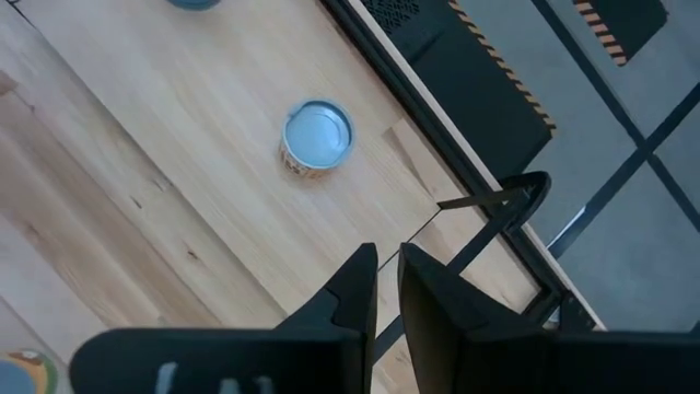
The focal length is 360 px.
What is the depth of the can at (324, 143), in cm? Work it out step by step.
Physical size ~ 6.2 cm
Edge pixels: (285, 124), (347, 155)
Size in pixels = sqrt((347 - 285)**2 + (155 - 124)**2) = 69 px
Depth = focal length * physical size / size in pixels = 360 * 6.2 / 69 = 32.3 cm
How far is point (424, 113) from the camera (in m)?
0.447
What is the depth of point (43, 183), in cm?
34.0
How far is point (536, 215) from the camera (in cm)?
148.3
